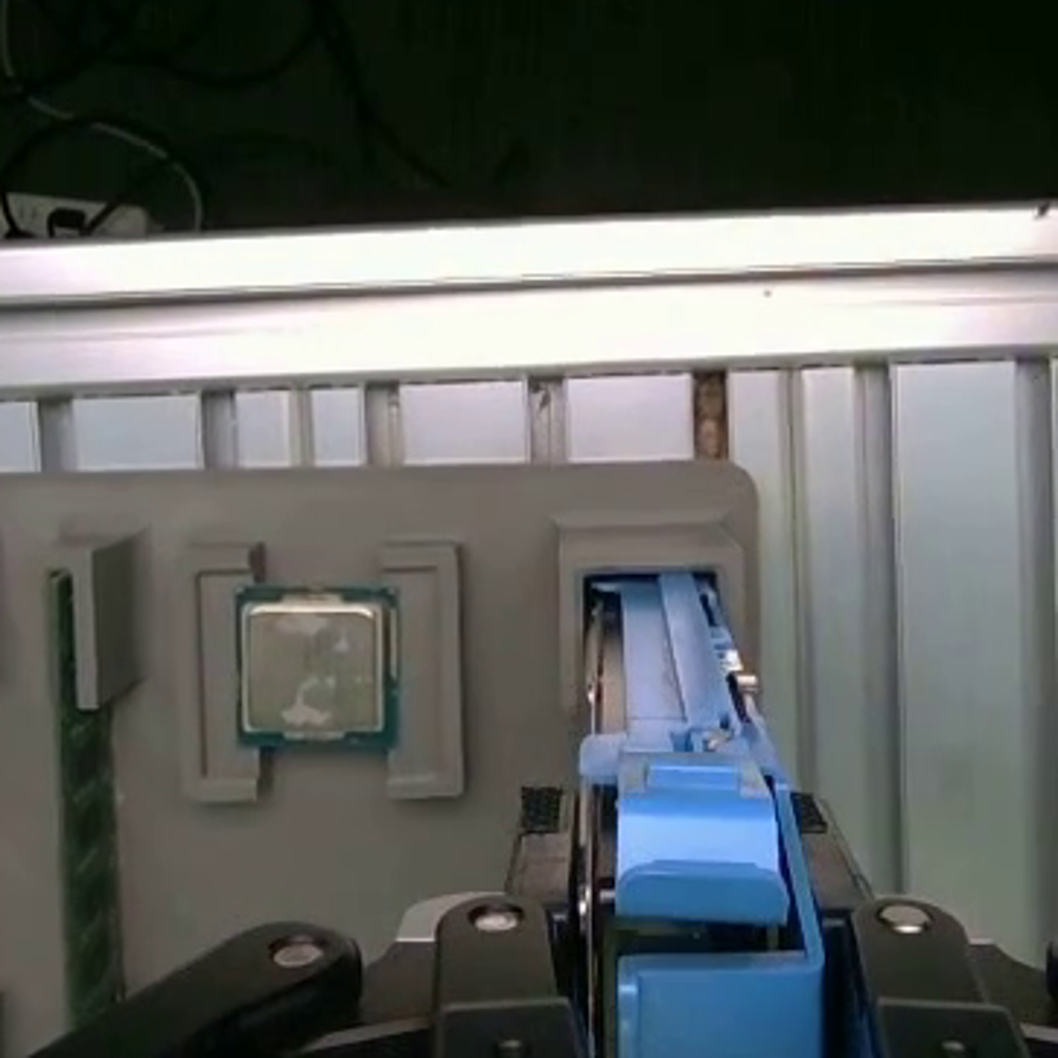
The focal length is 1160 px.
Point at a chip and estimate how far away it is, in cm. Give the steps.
Pixel: (316, 665)
Edge pixels: (237, 667), (397, 667)
Size in pixels = 397 - 237 = 160 px
Physical size ≈ 3.6 cm
Distance = focal length * physical size / size in pixels = 1160 * 3.6 / 160 = 26.1 cm
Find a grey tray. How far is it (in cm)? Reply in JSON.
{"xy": [470, 529], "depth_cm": 27.3}
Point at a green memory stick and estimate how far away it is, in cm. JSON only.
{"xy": [85, 788], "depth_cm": 25.9}
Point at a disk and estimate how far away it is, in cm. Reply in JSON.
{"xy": [686, 805], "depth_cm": 12.7}
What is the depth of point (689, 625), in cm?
20.0
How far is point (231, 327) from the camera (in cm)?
28.0
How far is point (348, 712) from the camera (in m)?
0.263
